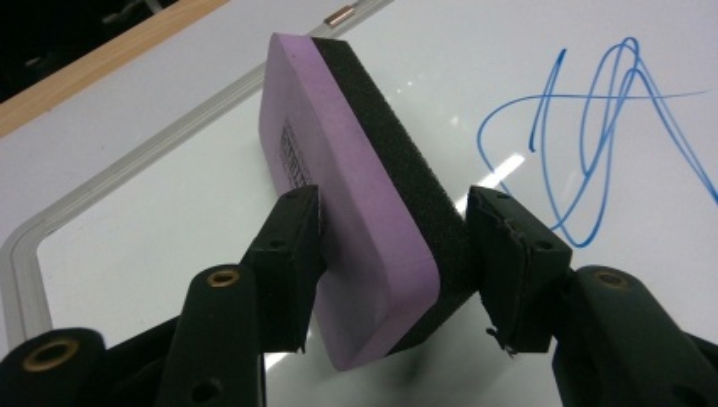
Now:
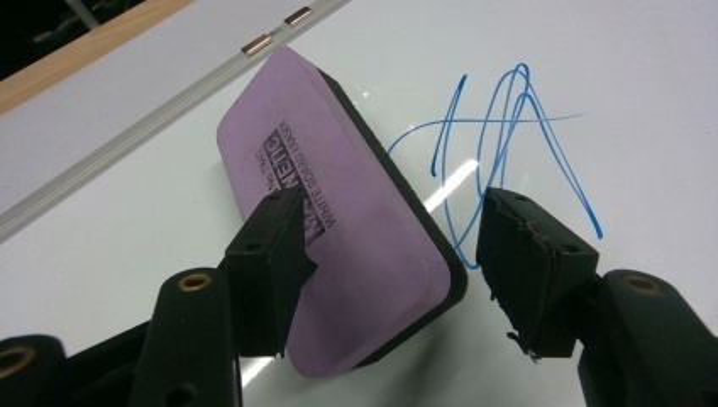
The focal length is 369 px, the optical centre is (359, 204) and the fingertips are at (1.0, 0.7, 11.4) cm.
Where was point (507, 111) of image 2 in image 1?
[613, 87]
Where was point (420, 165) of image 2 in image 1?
[516, 141]
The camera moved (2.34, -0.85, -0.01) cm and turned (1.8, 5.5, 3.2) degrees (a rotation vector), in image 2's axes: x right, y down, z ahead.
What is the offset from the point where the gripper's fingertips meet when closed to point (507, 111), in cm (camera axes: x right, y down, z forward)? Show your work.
Match in image 1: (613, 87)
Lens distortion: small
Without the rotation = (613, 87) rotated by (-1.8, -5.5, -3.2) degrees = (556, 94)
Disparity in x = 556 - 507 = 49 px
Pixels from centre = 556 - 359 = 197 px
Depth = (focal length · move right - pixels from centre · move ahead) / disparity = (369 · 2.34 - 197 · (-0.01)) / 49 = (863.46 - (-1.97)) / 49 = 865.43 / 49 = 17.7 cm
Right of the camera = (x - centre x) · depth / focal length = (507 - 359) · 17.7 / 369 = 7.1 cm
Down from the camera = (y - centre y) · depth / focal length = (111 - 204) · 17.7 / 369 = -4.5 cm
From the fingertips = (right, down, depth) - fingertips = (7.1, -4.5, 17.7) - (1.0, 0.7, 11.4) = (6.1, -5.2, 6.3) cm
Between the fingers? no
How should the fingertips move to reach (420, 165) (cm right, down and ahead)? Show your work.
Match in image 1: (516, 141)
Lens distortion: small
Without the rotation = (516, 141) rotated by (-1.8, -5.5, -3.2) degrees = (472, 147)
Disparity in x = 472 - 420 = 52 px
Pixels from centre = 472 - 359 = 113 px
Depth = (focal length · move right - pixels from centre · move ahead) / disparity = (369 · 2.34 - 113 · (-0.01)) / 52 = (863.46 - (-1.13)) / 52 = 864.59 / 52 = 16.6 cm
Right of the camera = (x - centre x) · depth / focal length = (420 - 359) · 16.6 / 369 = 2.7 cm
Down from the camera = (y - centre y) · depth / focal length = (165 - 204) · 16.6 / 369 = -1.8 cm
From the fingertips = (right, down, depth) - fingertips = (2.7, -1.8, 16.6) - (1.0, 0.7, 11.4) = (1.7, -2.5, 5.2) cm
Between the fingers? no
